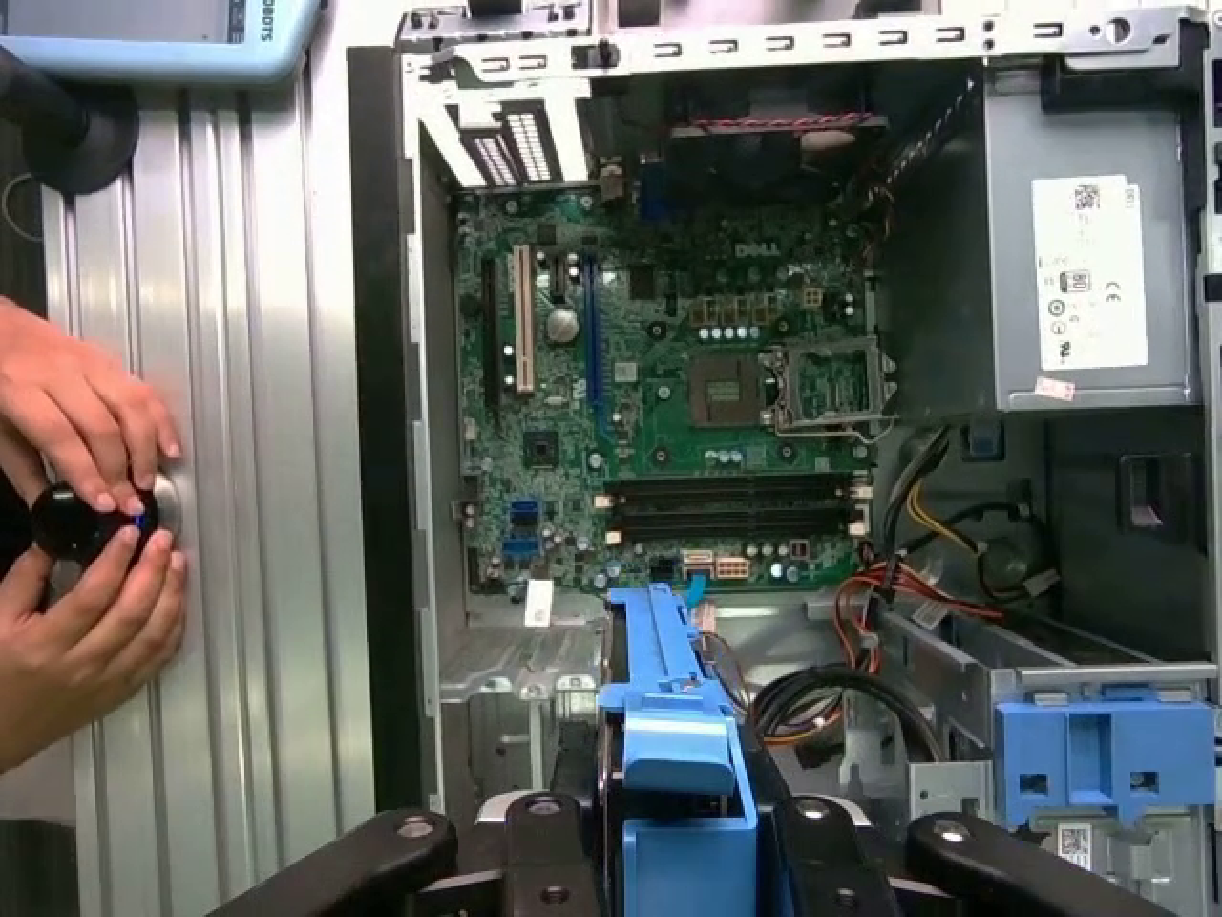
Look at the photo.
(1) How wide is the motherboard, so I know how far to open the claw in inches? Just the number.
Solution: 9.8
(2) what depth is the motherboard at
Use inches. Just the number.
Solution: 17.7
